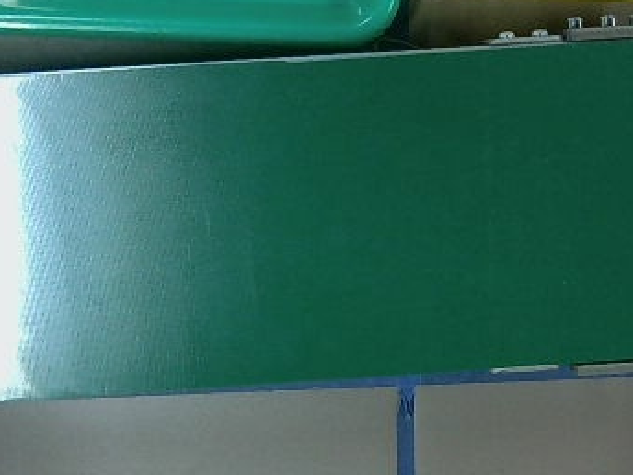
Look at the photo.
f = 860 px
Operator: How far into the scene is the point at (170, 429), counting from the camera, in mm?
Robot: 491 millimetres
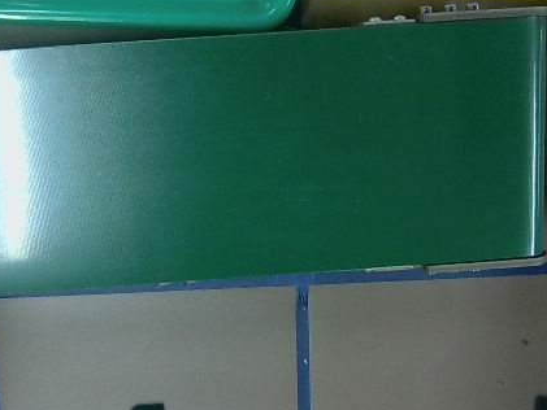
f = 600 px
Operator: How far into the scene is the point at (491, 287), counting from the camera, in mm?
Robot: 460 millimetres
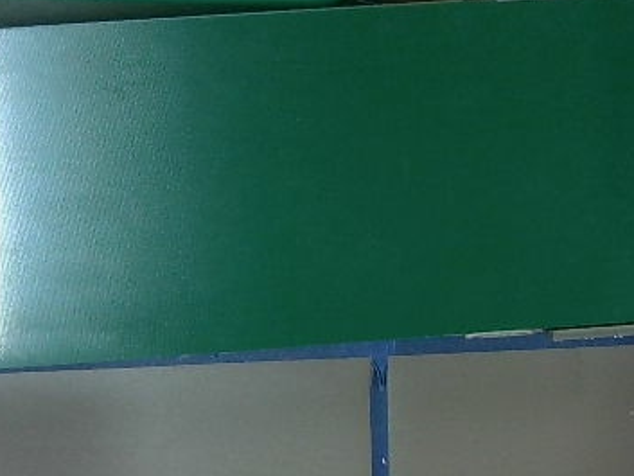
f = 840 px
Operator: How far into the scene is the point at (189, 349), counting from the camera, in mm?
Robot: 386 millimetres
